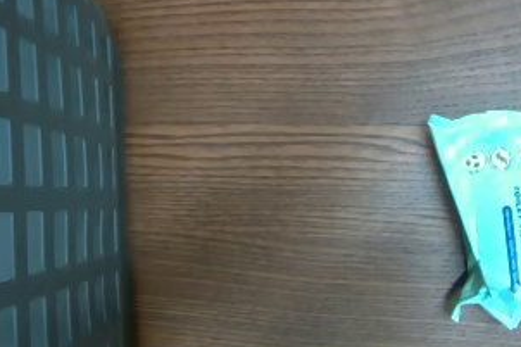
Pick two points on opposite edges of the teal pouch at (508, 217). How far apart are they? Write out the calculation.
Actual span ≈ 12.3 cm
Edges: (503, 110), (515, 327)
Span in pixels = sqrt((515 - 503)^2 + (327 - 110)^2) = 217 px
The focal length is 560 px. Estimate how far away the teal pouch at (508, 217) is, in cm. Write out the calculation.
Depth = focal length * actual span / span in pixels = 560 * 12.3 / 217 = 31.7 cm
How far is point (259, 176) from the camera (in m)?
0.365
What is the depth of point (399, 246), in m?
0.351
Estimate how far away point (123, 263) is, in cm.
36.3
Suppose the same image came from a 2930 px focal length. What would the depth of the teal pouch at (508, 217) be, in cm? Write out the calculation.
Depth = focal length * actual span / span in pixels = 2930 * 12.3 / 217 = 166.1 cm
